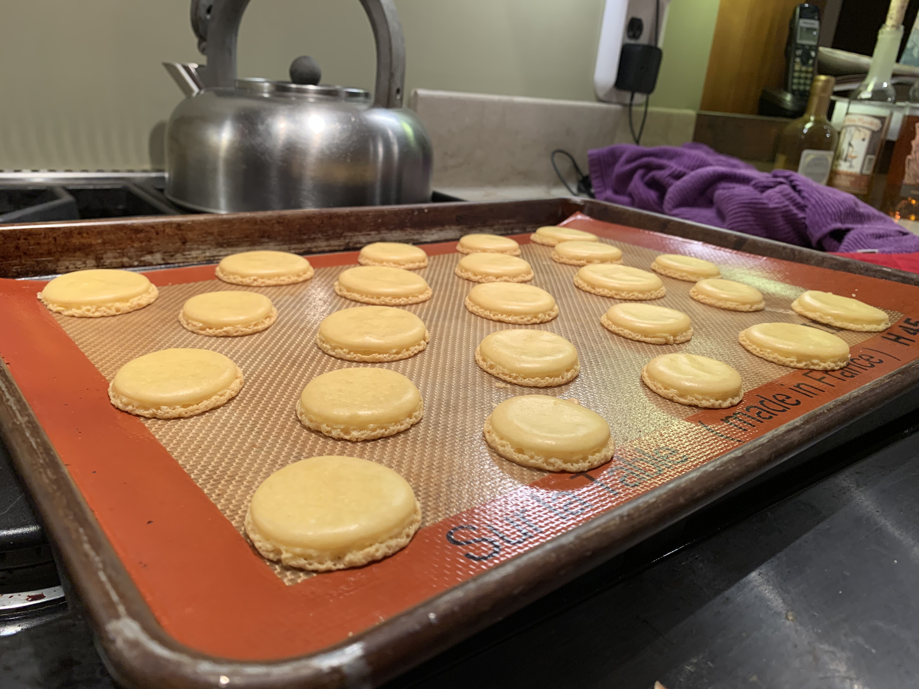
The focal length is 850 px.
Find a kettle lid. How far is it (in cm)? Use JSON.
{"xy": [302, 89], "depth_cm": 72.2}
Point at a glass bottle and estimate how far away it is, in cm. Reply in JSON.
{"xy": [868, 112], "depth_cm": 92.3}
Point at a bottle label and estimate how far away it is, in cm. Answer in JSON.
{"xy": [858, 150], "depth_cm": 93.4}
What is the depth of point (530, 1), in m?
1.008
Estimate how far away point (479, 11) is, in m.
0.965
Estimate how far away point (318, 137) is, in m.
0.701
